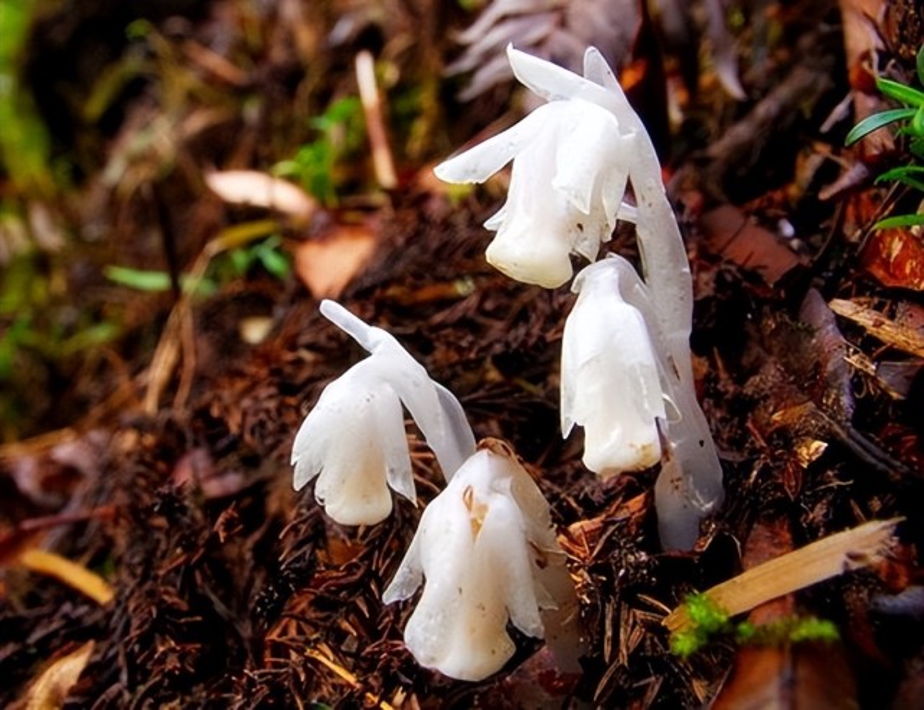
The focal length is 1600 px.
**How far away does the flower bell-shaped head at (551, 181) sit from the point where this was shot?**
About 9.0 inches from the camera.

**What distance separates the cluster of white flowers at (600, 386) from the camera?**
Roughly 8.8 inches.

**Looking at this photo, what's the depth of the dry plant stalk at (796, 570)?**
Approximately 9.0 inches.

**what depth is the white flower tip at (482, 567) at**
I'd estimate 9.0 inches.

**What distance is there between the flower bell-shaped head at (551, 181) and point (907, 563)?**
Somewhere around 3.0 inches.

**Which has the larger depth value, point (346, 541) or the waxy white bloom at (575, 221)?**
Point (346, 541) lies farther out.

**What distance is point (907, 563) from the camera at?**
It's about 9.2 inches away.

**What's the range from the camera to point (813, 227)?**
Somewhere near 11.8 inches.

